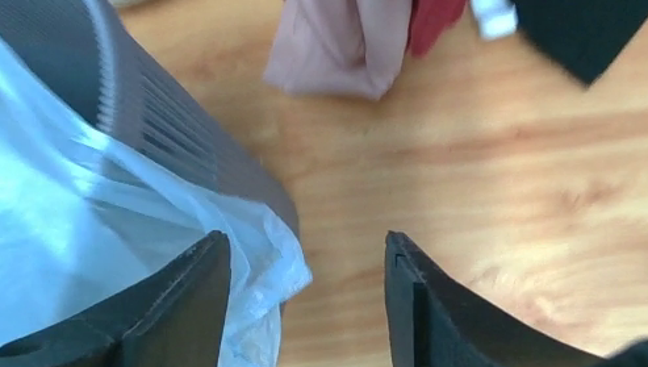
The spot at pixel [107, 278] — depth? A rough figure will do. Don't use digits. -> seventeen centimetres
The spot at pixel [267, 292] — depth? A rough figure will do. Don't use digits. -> twenty-two centimetres
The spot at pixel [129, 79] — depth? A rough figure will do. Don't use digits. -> twenty centimetres
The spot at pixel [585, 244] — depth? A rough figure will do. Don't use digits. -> forty-one centimetres
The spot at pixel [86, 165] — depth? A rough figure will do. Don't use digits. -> seventeen centimetres
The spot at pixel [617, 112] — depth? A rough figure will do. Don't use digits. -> forty-three centimetres
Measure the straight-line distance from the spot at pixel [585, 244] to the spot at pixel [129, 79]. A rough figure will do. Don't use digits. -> thirty-five centimetres
